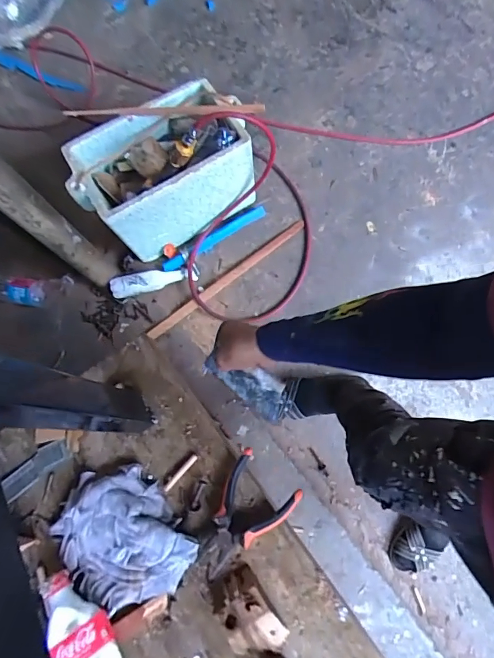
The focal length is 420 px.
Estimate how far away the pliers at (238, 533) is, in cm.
55.5
